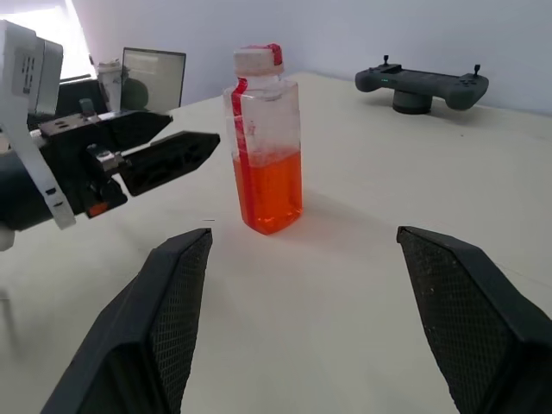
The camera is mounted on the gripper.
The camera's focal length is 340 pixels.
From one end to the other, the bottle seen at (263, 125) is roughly 16.0 centimeters.
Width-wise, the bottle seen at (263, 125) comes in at 6.1 centimeters.
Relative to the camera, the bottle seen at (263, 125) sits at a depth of 27.5 centimeters.
